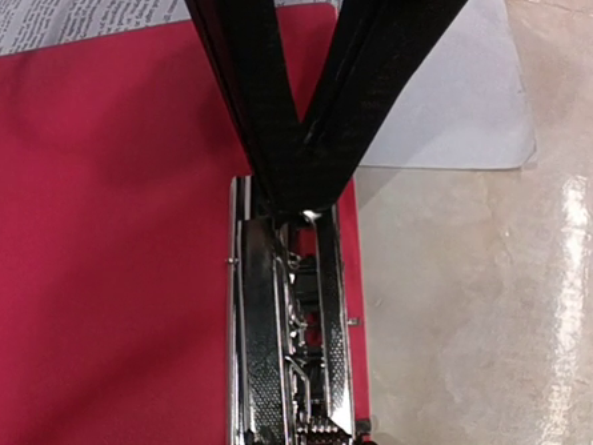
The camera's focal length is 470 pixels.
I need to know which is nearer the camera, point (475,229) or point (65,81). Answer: point (475,229)
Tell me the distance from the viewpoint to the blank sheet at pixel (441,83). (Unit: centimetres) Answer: 13.5
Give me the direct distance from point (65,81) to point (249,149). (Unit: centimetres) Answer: 9.5
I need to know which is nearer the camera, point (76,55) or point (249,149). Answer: point (249,149)
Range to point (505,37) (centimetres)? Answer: 13.9
